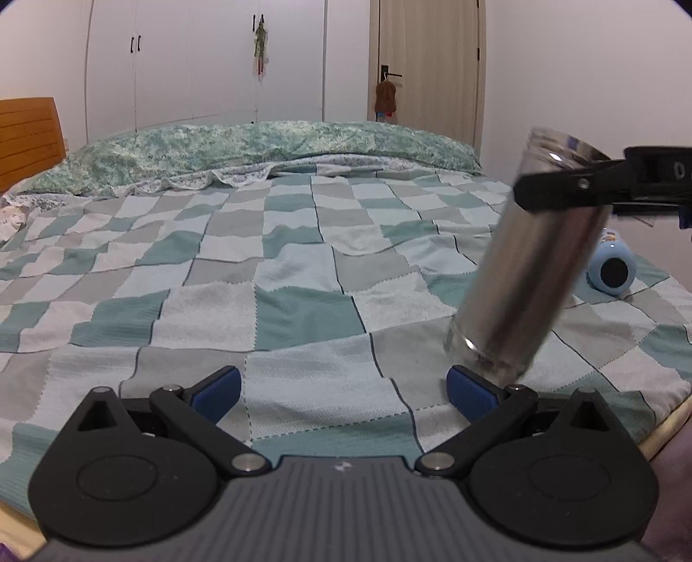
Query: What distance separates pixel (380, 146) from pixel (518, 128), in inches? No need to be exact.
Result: about 60in
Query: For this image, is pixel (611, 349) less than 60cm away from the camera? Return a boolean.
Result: true
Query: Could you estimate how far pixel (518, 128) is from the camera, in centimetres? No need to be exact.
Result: about 180cm
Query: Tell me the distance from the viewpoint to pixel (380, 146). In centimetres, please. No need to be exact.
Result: about 95cm
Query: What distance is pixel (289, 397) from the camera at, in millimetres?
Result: about 199mm
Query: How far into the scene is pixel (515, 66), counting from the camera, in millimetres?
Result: about 1619mm
